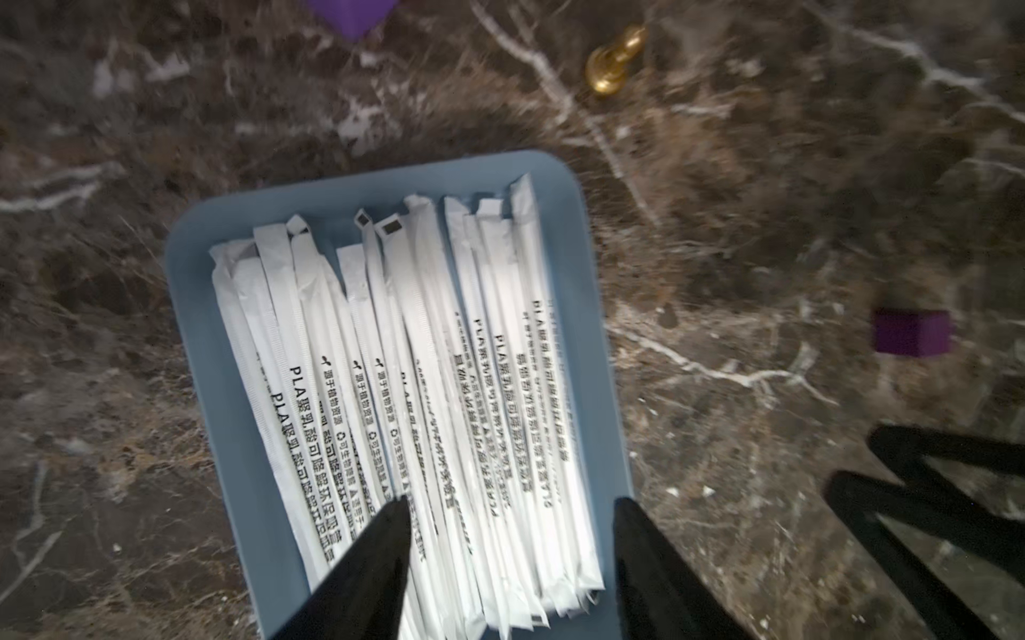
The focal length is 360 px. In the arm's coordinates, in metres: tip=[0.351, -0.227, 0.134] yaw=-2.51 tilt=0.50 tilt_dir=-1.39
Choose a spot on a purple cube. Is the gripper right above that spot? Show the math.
Purple cube: at (911, 332)
Going straight down, the gripper lands at: (458, 403)
Error right in the image ≈ 0.318 m
Error up in the image ≈ 0.032 m
Image right, in the arm's axes = (cos(yaw), sin(yaw)) = (cos(-2.51), sin(-2.51)) = (-0.807, -0.590)
Image up, in the arm's axes = (-sin(yaw), cos(yaw)) = (0.590, -0.807)
Move = error right × image right + error up × image up = 0.318 × (-0.807, -0.590) + 0.032 × (0.590, -0.807) = (-0.238, -0.213) m
New position = tip + move = (0.351, -0.227) + (-0.238, -0.213) = (0.113, -0.440) m
Length of the move = √((-0.238)² + (-0.213)²) = 0.319 m
Lined up (within 0.02 m)? 0.319 ≥ 0.02, so no
